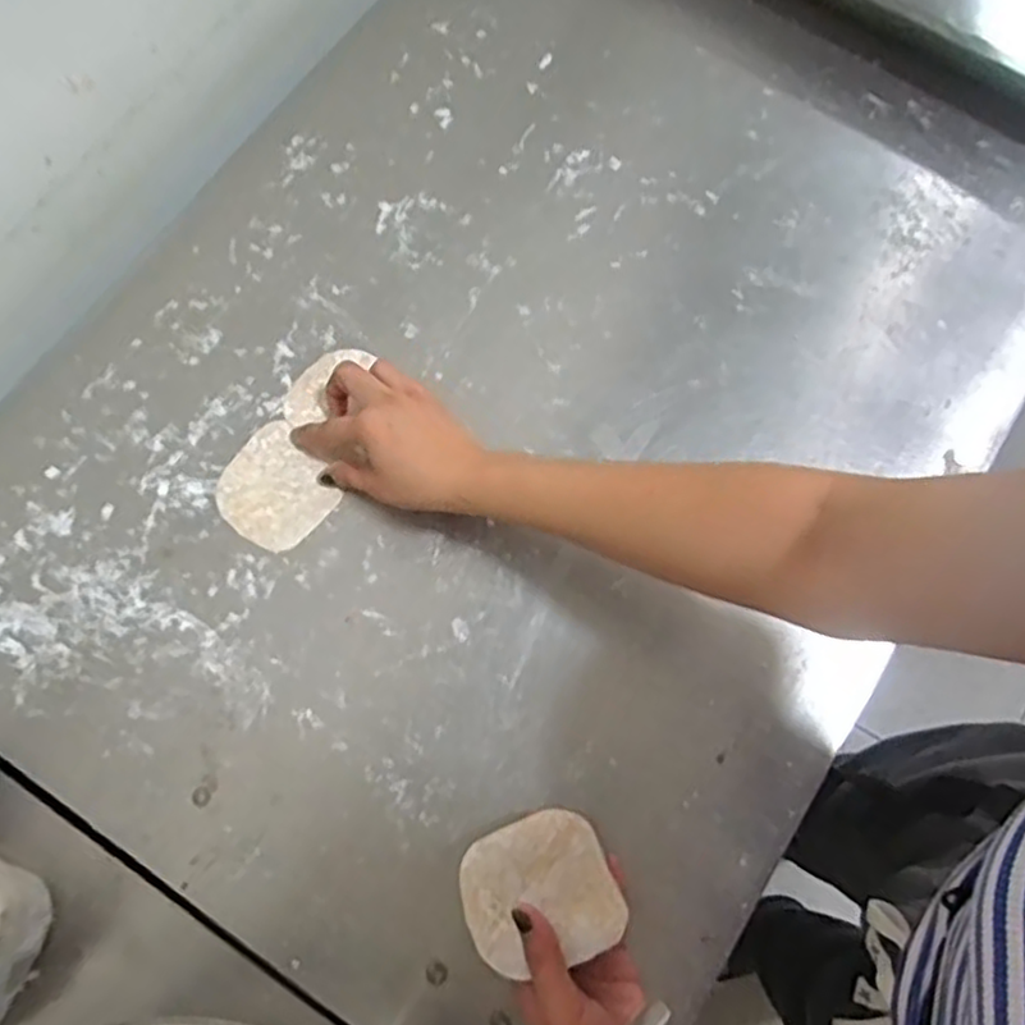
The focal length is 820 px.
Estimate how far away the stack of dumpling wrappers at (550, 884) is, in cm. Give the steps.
Edge pixels: (512, 821), (575, 967)
Real size ≈ 8.8 cm
Apparent size = √((575 - 512)² + (967 - 821)²) = 159 px
Distance from the camera = focal length · real size / apparent size = 820 · 8.8 / 159 = 45.4 cm
